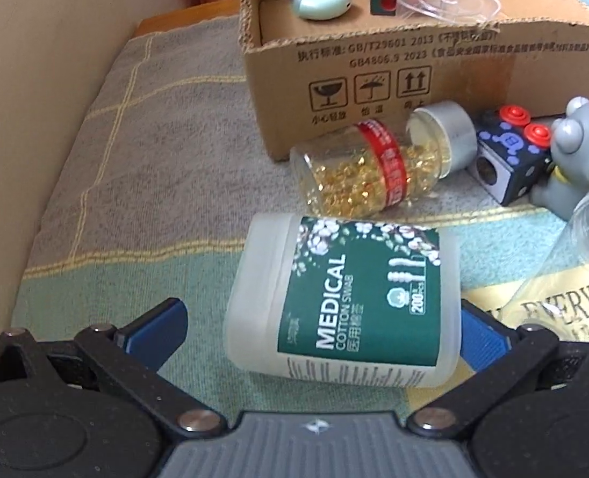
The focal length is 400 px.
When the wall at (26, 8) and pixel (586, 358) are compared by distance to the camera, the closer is pixel (586, 358).
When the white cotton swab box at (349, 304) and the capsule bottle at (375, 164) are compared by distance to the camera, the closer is the white cotton swab box.
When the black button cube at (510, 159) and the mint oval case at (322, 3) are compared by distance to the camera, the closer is the black button cube.
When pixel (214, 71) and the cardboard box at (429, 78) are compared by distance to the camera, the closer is the cardboard box at (429, 78).
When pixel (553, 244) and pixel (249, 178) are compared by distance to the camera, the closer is pixel (553, 244).
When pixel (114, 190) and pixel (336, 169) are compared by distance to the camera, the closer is pixel (336, 169).
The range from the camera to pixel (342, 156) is 179 millimeters.
